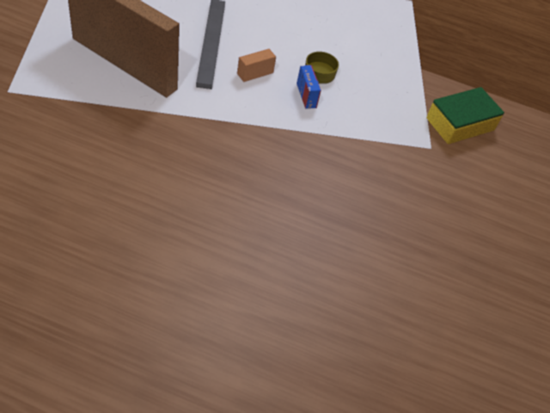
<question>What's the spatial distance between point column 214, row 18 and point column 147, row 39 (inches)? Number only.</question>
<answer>8.1</answer>
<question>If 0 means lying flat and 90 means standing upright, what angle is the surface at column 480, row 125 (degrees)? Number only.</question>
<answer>89</answer>
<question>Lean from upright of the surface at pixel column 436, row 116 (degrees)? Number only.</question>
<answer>1</answer>
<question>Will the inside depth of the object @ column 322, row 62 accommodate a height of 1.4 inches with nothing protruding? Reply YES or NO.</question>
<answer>NO</answer>
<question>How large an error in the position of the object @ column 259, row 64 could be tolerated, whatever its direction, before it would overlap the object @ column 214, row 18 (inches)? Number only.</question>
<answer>1.3</answer>
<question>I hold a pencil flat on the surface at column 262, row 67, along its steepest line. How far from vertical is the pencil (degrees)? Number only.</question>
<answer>0</answer>
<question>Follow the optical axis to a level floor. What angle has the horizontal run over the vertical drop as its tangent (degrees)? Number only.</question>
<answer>39</answer>
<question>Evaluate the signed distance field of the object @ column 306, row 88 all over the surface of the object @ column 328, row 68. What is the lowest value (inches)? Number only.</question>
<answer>0.3</answer>
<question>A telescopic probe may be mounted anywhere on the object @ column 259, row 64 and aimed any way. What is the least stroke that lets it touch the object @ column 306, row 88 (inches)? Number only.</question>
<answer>1.6</answer>
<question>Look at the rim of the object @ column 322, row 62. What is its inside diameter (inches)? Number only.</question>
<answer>1.9</answer>
